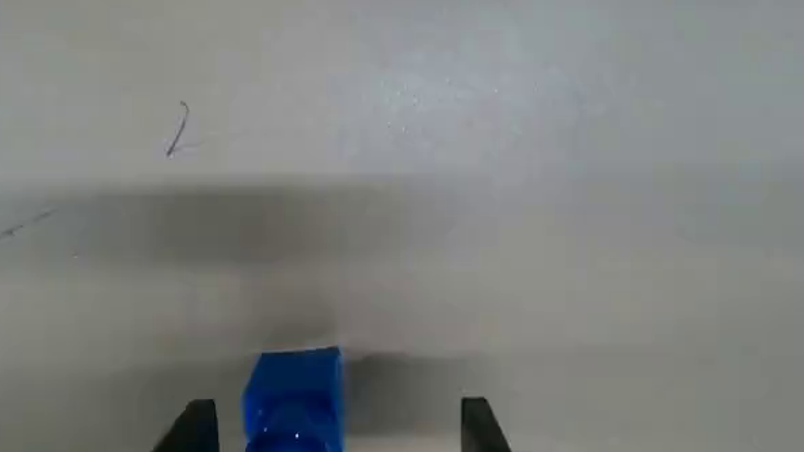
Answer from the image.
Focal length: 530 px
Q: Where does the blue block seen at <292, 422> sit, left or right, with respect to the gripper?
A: left
